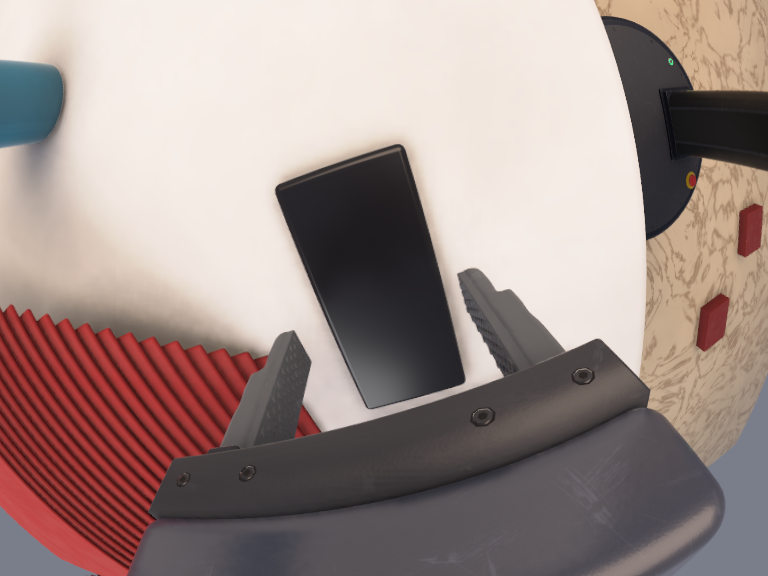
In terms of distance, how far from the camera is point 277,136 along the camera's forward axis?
15.3 cm

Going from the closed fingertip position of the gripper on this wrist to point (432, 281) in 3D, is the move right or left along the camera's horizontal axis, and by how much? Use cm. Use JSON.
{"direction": "right", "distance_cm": 2.7}

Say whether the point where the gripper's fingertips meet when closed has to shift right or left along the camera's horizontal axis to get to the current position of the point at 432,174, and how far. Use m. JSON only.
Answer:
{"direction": "right", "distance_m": 0.026}

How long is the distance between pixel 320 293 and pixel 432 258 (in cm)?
6.1

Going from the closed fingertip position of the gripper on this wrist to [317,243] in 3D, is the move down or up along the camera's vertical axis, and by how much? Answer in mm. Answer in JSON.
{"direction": "up", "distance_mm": 37}

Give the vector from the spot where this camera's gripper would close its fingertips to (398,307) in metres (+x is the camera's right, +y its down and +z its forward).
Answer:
(0.010, -0.004, 0.028)

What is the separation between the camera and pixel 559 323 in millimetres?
203

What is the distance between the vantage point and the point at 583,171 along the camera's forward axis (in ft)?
0.540

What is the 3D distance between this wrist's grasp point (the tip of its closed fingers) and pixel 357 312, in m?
0.031

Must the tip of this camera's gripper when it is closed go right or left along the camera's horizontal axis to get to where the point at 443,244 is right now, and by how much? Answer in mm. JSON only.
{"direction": "right", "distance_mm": 33}

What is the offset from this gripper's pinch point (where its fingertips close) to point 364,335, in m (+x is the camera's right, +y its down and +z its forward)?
(-0.009, 0.012, 0.034)

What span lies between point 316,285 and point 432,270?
61mm

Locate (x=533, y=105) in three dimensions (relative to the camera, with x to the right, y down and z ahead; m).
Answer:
(0.079, -0.096, 0.150)

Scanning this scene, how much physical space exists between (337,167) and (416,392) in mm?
141

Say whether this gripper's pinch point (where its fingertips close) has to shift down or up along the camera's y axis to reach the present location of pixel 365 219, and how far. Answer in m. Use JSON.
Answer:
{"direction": "up", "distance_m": 0.048}

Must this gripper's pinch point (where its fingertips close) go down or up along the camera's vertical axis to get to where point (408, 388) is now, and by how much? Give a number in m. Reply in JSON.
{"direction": "down", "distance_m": 0.048}

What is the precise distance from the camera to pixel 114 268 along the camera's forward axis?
0.174 metres

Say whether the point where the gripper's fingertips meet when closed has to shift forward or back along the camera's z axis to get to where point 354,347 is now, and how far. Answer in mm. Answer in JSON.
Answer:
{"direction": "forward", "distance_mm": 37}

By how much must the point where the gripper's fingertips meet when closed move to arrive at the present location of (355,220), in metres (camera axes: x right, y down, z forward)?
(-0.012, -0.048, 0.009)

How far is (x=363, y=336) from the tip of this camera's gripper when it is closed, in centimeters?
3.8
